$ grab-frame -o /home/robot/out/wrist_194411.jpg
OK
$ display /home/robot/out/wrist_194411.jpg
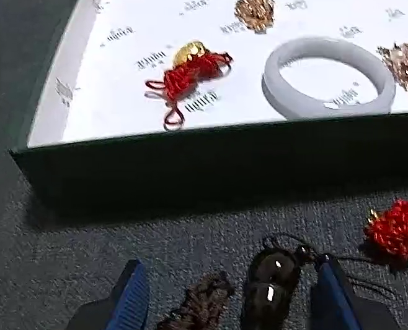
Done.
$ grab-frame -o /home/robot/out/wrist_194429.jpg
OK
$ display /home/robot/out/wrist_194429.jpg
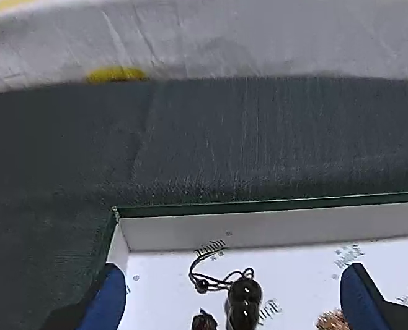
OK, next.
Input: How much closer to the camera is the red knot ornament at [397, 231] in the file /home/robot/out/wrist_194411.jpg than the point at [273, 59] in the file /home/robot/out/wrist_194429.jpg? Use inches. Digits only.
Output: 10.9
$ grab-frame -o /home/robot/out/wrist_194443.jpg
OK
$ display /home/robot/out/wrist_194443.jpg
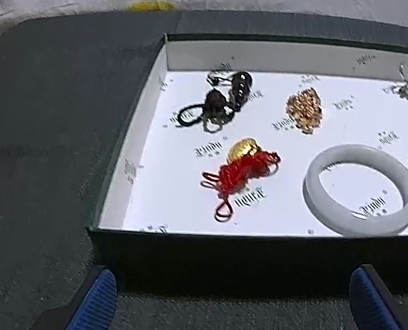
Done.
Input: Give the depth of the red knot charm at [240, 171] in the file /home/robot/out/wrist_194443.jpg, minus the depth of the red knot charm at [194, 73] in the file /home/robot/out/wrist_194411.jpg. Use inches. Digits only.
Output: 1.2
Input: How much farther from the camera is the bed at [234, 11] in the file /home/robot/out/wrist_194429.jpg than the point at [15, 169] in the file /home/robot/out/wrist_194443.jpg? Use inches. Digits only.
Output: 5.7
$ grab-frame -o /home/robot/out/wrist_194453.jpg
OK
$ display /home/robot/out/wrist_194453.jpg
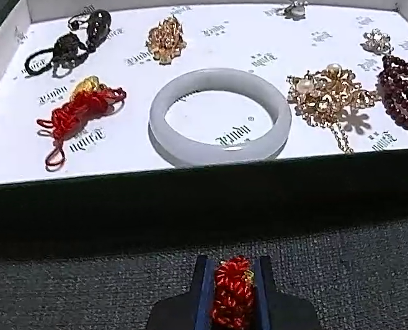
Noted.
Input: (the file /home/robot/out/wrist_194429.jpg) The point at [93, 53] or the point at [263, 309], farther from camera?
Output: point at [93, 53]
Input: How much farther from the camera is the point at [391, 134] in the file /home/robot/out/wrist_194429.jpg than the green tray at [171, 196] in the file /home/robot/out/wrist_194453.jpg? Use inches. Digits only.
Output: 6.6
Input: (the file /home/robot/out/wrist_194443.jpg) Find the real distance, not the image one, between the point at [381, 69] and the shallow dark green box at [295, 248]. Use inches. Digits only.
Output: 9.1
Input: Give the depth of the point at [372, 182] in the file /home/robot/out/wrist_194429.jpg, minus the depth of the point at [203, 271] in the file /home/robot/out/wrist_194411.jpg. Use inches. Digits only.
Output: 5.1
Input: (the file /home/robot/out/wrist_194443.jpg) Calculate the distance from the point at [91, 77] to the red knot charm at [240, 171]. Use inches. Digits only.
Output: 7.3
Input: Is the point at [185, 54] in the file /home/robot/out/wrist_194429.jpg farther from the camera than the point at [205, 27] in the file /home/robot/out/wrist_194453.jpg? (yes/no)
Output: Yes
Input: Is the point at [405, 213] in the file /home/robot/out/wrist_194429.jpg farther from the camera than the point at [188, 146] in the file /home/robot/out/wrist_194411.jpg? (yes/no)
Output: Yes
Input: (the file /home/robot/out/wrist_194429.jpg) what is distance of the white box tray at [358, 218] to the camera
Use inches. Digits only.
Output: 7.5
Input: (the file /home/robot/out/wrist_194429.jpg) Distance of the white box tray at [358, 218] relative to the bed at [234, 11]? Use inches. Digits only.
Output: 10.8
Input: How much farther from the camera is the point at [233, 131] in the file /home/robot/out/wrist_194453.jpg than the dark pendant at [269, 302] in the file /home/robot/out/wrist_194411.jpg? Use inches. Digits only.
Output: 3.0
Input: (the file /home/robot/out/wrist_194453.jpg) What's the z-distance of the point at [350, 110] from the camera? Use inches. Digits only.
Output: 7.8
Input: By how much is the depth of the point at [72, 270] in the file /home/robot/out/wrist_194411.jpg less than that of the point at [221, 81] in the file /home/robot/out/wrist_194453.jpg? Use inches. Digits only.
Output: 2.9
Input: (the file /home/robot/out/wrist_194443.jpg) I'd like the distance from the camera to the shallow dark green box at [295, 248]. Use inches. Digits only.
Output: 5.9
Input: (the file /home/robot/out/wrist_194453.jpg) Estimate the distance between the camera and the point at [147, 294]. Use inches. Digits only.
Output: 5.1
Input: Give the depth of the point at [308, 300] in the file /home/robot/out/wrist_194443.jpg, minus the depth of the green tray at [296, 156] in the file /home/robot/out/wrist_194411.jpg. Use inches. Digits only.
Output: 1.1
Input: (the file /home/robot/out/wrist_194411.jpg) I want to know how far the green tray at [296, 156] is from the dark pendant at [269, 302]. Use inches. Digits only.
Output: 2.1
